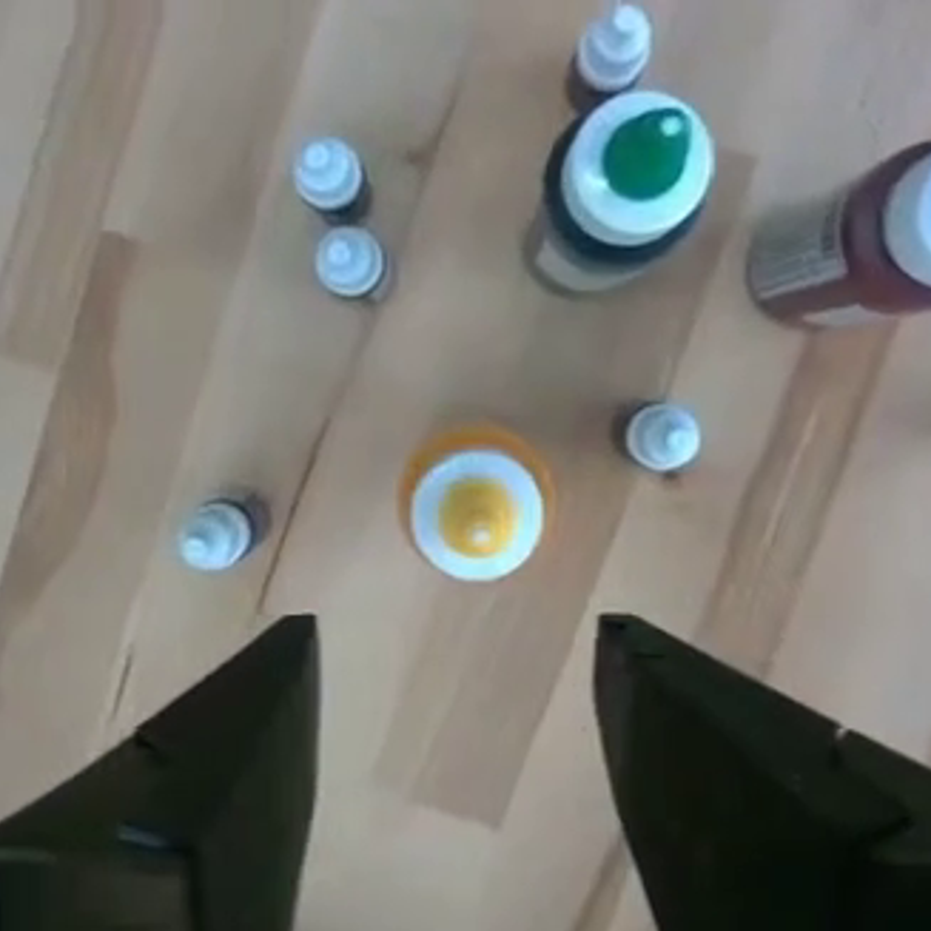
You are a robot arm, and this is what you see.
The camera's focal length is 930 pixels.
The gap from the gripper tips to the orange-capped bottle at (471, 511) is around 8 centimeters.
